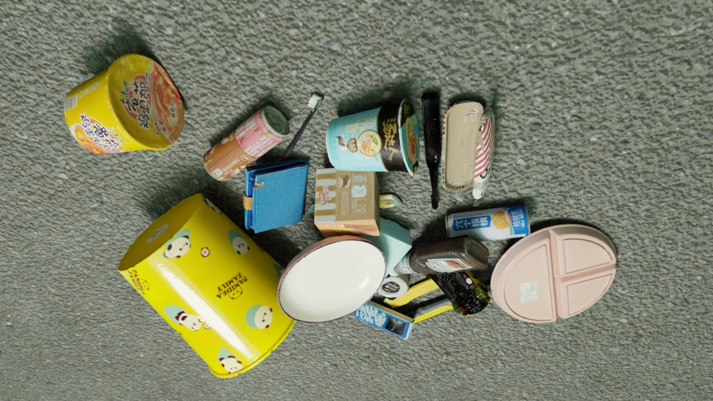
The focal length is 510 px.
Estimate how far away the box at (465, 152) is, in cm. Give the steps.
Edge pixels: (478, 102), (474, 204)
Physical size across the view ≈ 15.5 cm
Apparent size = sqrt((478 - 474)^2 + (204 - 102)^2) = 102 px
Distance from the camera = focal length * physical size / apparent size = 510 * 15.5 / 102 = 77.5 cm
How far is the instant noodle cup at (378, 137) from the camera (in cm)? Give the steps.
Edge pixels: (325, 138), (419, 138)
Physical size across the view ≈ 13.8 cm
Apparent size = 419 - 325 = 94 px
Distance from the camera = focal length * physical size / apparent size = 510 * 13.8 / 94 = 74.9 cm
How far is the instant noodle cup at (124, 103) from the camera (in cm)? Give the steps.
Edge pixels: (64, 105), (184, 106)
Physical size across the view ≈ 17.5 cm
Apparent size = sqrt((184 - 64)^2 + (106 - 105)^2) = 120 px
Distance from the camera = focal length * physical size / apparent size = 510 * 17.5 / 120 = 74.4 cm
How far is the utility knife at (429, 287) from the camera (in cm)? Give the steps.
Edge pixels: (384, 301), (472, 274)
Physical size across the view ≈ 18.2 cm
Apparent size = sqrt((472 - 384)^2 + (301 - 274)^2) = 92 px
Distance from the camera = focal length * physical size / apparent size = 510 * 18.2 / 92 = 100.9 cm
